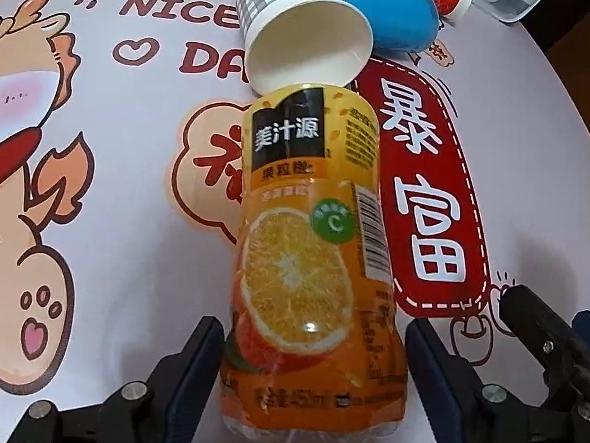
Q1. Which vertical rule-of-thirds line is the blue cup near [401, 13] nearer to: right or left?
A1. Right.

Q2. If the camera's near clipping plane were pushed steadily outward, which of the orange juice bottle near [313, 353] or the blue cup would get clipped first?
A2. The orange juice bottle.

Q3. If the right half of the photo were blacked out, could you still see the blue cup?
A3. No.

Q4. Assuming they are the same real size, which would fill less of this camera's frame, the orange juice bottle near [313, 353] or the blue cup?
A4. The blue cup.

